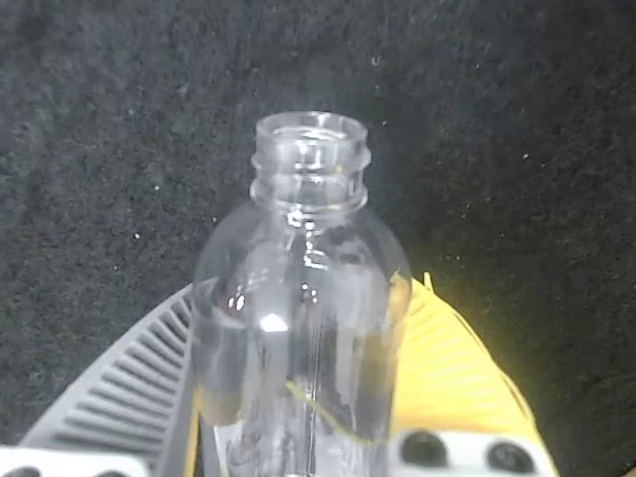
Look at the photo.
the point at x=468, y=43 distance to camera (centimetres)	10.9
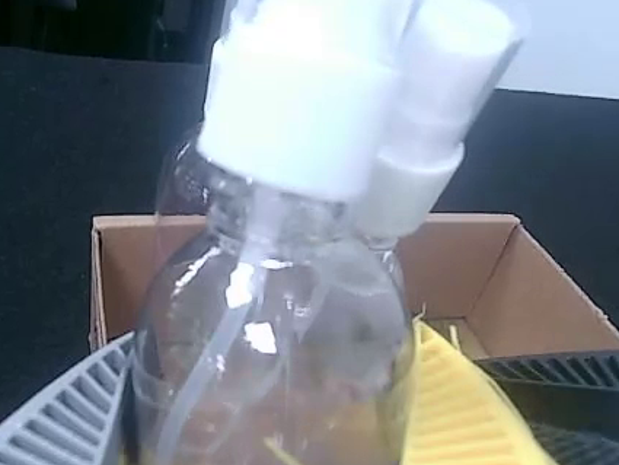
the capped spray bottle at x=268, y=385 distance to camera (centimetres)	9.0
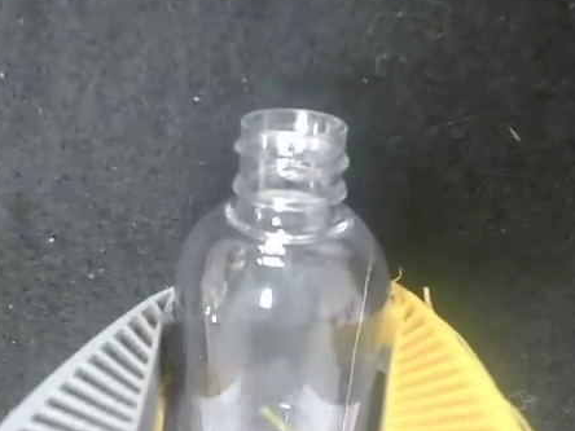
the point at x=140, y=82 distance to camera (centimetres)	10.9
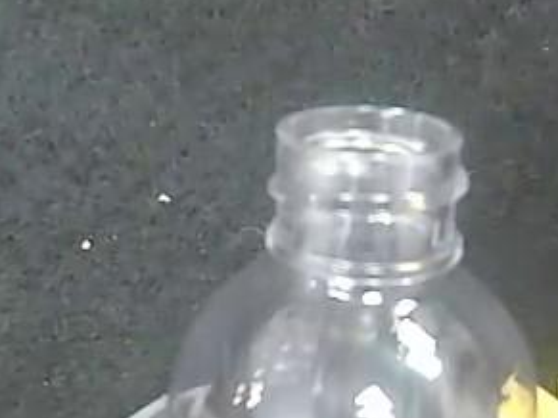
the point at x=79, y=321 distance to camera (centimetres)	14.9
